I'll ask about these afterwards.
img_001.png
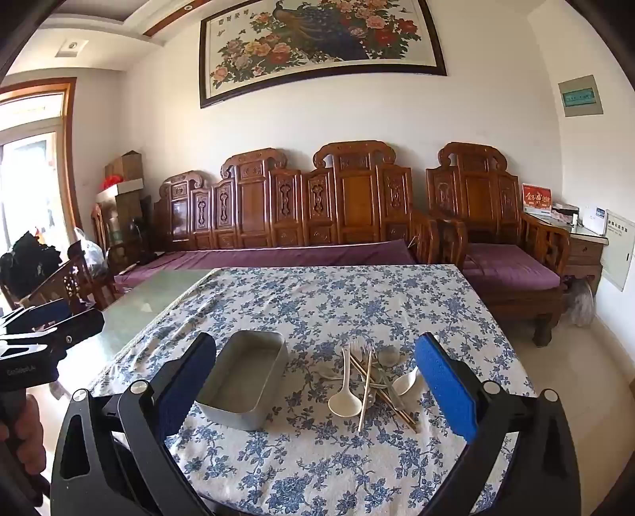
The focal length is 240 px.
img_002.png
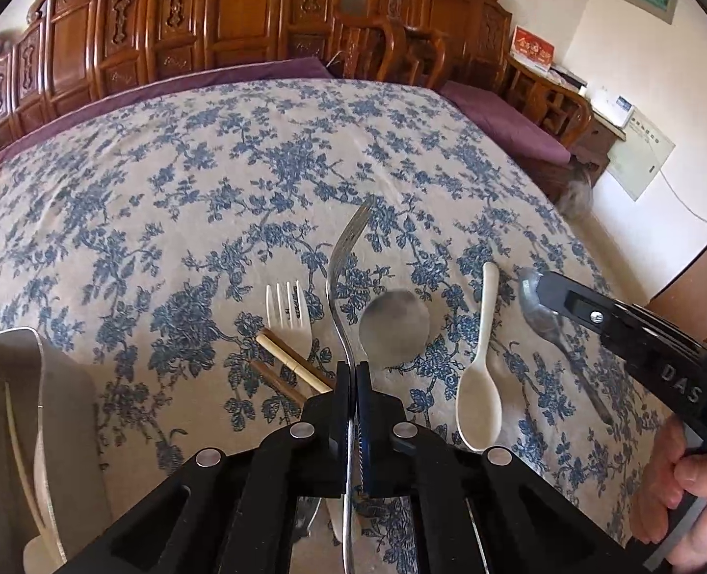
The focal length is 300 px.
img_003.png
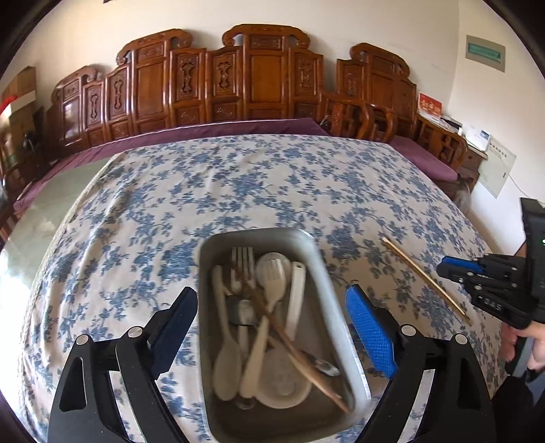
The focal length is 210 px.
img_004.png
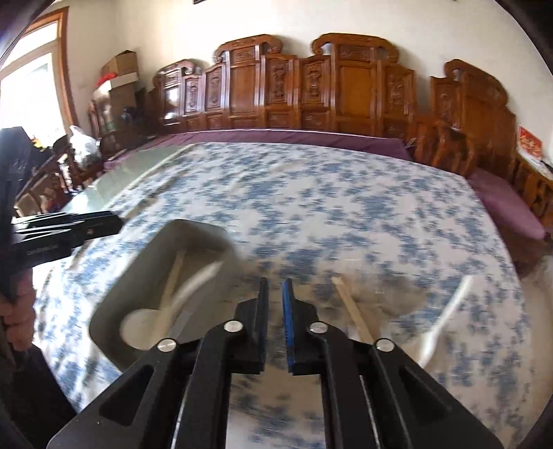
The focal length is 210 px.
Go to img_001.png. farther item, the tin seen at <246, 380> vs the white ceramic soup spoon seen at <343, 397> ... The tin
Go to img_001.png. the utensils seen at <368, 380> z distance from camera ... 39.2 cm
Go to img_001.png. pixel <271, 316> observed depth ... 63.9 cm
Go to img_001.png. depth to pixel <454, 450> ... 24.0 cm
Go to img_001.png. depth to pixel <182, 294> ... 80.5 cm
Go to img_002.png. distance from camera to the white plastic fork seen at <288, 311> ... 18.4 cm
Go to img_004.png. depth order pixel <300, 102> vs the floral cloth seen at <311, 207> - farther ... Pixel <300, 102>
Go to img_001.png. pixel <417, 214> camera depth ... 119.9 cm
